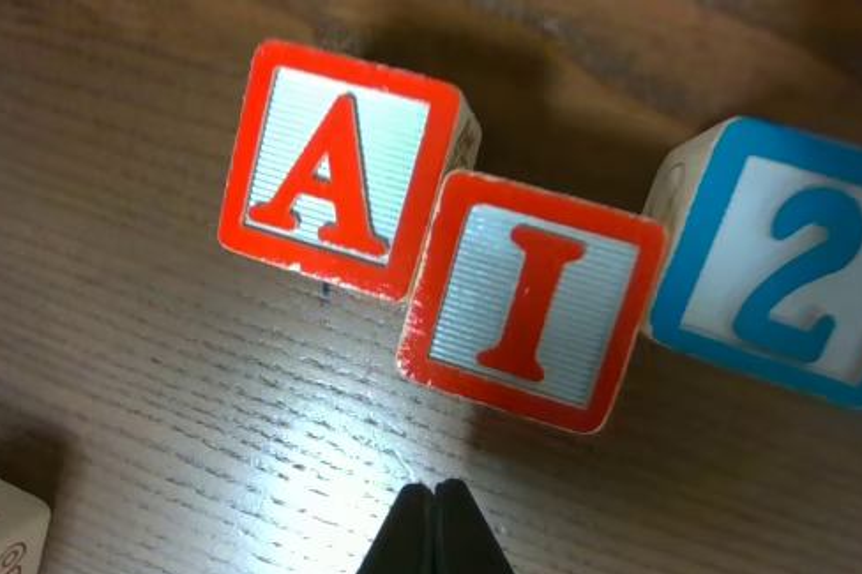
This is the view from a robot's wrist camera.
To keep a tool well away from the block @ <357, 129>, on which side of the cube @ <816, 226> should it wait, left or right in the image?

right

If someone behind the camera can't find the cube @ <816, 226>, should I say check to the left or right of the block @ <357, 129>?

right

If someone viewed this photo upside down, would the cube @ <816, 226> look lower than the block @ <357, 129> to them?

no

